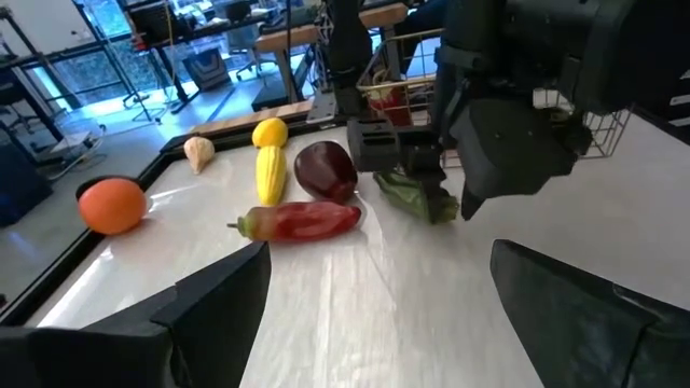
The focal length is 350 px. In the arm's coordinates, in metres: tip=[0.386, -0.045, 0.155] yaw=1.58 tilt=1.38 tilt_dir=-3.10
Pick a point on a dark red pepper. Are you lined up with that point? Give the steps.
Dark red pepper: pixel (295, 221)
Where the gripper would land if lowered vertically: below the image
Offset right in the image ~ -0.092 m
Offset up in the image ~ 0.214 m
Image right, in the arm's axes = (cos(yaw), sin(yaw)) = (cos(1.58), sin(1.58)) = (-0.009, 1.000)
Image up, in the arm's axes = (-sin(yaw), cos(yaw)) = (-1.000, -0.009)
Move = offset right * image right + offset up * image up = -0.092 * (-0.009, 1.000) + 0.214 * (-1.000, -0.009) = (-0.213, -0.094) m
Goal = tip + move = (0.386, -0.045) + (-0.213, -0.094) = (0.173, -0.139) m
Length of the move = sqrt((-0.213)**2 + (-0.094)**2) = 0.233 m
Lined up (within 0.02 m)? 0.233 >= 0.02, so no
